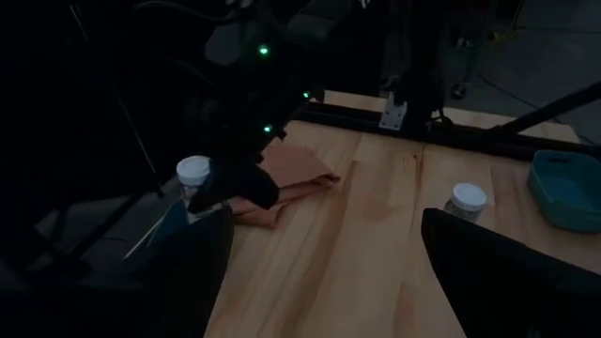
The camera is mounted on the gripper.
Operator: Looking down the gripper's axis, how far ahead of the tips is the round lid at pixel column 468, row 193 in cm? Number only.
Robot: 29.7
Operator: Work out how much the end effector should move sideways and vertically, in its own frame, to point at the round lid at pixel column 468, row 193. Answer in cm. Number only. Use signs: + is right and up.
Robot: 22.4, -12.1
